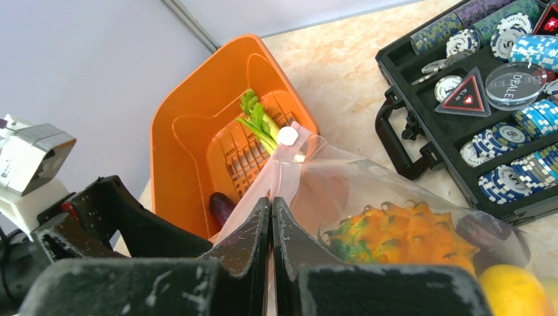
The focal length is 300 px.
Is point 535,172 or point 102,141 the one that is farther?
point 102,141

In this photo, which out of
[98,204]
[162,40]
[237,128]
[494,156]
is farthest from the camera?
[162,40]

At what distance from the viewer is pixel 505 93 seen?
350 mm

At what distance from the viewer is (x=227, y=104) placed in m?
0.66

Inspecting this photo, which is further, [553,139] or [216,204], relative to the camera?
[216,204]

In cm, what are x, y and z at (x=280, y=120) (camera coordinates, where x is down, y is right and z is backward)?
(-7.6, 0.3, -60.4)

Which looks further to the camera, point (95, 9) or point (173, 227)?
point (95, 9)

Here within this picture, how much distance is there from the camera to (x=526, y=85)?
1.118 feet

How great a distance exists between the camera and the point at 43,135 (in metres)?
0.20

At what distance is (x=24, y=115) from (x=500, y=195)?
2.877ft

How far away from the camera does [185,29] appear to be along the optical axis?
3.090 ft

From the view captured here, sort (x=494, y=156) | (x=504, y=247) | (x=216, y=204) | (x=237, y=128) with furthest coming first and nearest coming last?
(x=237, y=128)
(x=216, y=204)
(x=494, y=156)
(x=504, y=247)

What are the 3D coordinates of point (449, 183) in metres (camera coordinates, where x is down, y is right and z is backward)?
(0.035, 0.230, -0.395)

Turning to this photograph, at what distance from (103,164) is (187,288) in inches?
34.58

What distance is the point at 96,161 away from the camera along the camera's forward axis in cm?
76.4

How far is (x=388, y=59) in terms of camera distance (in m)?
0.49

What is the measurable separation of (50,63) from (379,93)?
72.9 centimetres

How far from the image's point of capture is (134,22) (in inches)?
32.14

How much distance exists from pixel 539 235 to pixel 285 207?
350mm

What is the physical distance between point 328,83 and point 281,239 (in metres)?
0.56

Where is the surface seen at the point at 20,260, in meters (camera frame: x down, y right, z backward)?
(0.073, -0.185, -0.210)

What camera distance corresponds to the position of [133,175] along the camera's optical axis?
2.778 feet

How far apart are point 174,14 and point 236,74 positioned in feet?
1.50
